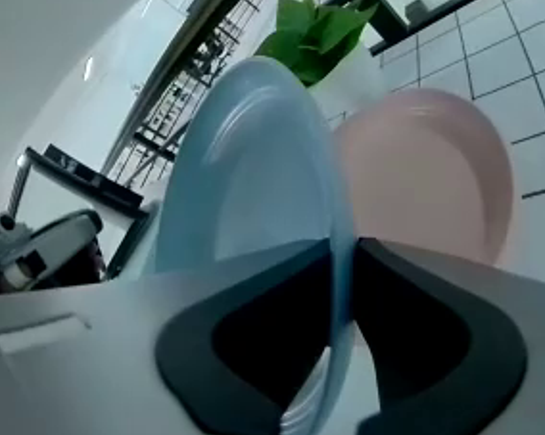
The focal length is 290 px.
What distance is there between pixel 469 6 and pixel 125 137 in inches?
64.09

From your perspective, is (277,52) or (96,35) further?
(96,35)

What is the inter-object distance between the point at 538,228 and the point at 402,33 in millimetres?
567

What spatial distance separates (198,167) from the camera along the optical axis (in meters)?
0.245

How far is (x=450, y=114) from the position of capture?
229mm

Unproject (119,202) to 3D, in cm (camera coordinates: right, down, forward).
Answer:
(-53.0, -2.6, 104.1)

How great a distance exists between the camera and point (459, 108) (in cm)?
21.4

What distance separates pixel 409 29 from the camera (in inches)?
20.05

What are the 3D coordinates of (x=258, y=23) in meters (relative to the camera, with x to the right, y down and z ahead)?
(-0.494, -3.822, 5.098)

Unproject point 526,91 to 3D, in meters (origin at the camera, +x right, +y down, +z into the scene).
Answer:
(0.233, -0.099, 0.183)

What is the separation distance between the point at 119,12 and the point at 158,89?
439.7 cm

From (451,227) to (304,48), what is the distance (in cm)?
25.1

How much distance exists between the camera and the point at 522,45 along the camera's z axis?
187 mm

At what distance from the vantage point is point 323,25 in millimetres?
263

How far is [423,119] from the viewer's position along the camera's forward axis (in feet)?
0.861

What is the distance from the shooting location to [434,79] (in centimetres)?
28.4

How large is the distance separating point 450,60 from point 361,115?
0.450ft

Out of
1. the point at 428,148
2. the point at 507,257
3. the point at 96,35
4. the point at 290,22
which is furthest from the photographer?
the point at 96,35

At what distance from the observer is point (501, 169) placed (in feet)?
0.597

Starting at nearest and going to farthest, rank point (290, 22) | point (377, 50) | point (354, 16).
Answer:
point (354, 16) < point (290, 22) < point (377, 50)

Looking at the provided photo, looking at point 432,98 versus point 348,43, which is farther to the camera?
point 348,43

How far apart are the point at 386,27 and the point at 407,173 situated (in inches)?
18.09

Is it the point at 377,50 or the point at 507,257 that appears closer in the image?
the point at 507,257
